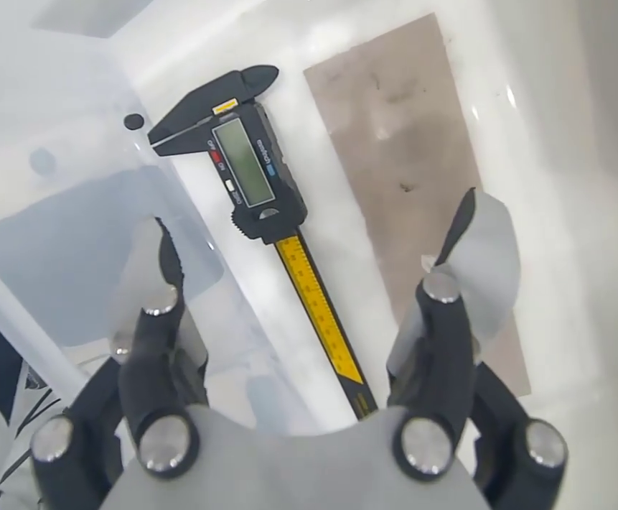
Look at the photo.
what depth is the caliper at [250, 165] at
0.151 m.
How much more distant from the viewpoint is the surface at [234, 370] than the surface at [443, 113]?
0.055 m.
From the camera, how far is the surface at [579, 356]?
0.197 m.
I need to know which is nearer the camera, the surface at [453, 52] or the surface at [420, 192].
The surface at [453, 52].
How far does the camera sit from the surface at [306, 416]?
0.243 m.
